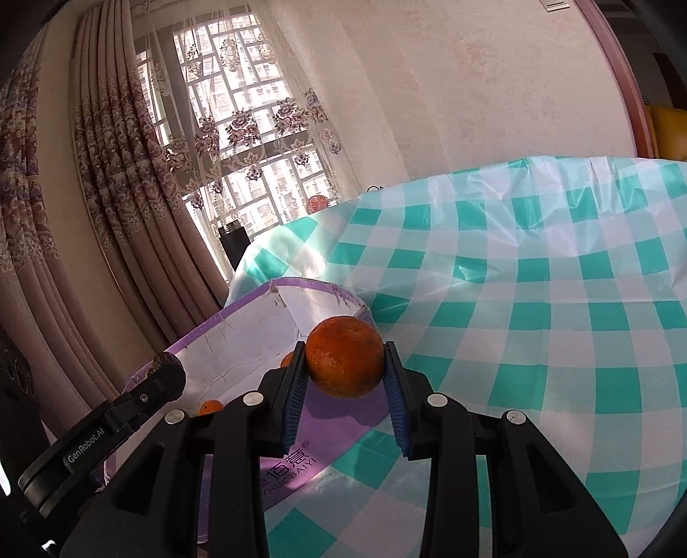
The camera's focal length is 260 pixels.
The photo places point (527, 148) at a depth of 24.6 inches.
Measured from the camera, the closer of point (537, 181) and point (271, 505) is point (271, 505).
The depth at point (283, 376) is 3.6 inches.
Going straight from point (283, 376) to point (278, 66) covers 57.8 inches.
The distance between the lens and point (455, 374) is 10.2 inches.
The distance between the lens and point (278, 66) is 38.0 inches.
